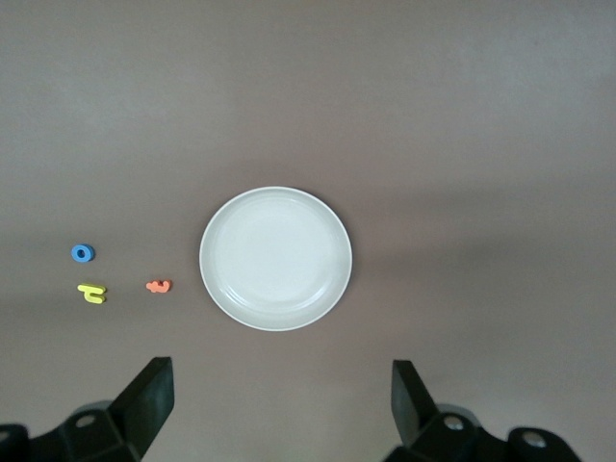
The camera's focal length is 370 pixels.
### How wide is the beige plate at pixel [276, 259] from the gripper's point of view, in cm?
19.9 cm

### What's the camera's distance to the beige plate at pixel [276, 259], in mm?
507 mm

